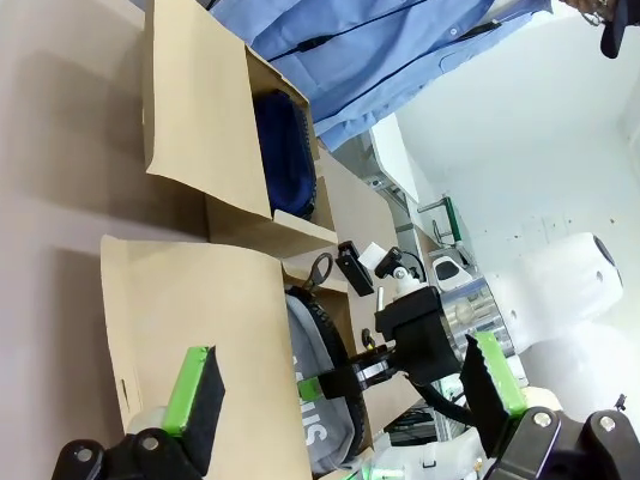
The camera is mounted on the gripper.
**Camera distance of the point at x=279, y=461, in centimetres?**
34.6cm

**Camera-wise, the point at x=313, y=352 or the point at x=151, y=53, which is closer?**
the point at x=151, y=53

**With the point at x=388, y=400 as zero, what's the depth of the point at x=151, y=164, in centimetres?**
-58.3cm

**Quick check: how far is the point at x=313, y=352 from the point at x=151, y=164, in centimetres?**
28.0cm

